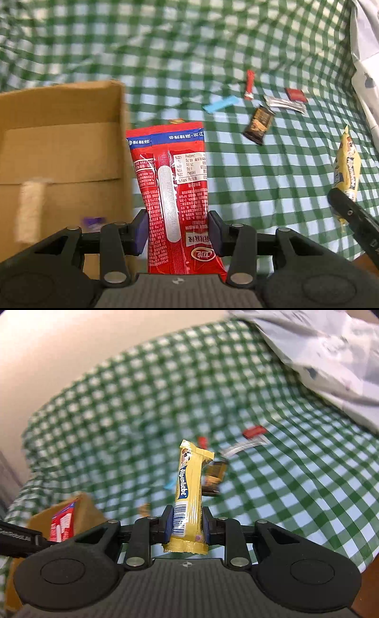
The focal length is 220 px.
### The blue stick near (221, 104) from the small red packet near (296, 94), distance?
About 11.5 inches, straight-line.

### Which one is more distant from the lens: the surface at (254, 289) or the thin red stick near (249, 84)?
The thin red stick near (249, 84) lies farther out.

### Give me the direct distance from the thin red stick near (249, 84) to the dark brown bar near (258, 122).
Estimated: 5.2 inches.

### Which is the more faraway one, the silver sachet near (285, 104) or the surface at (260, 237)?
The silver sachet near (285, 104) is the farther one.

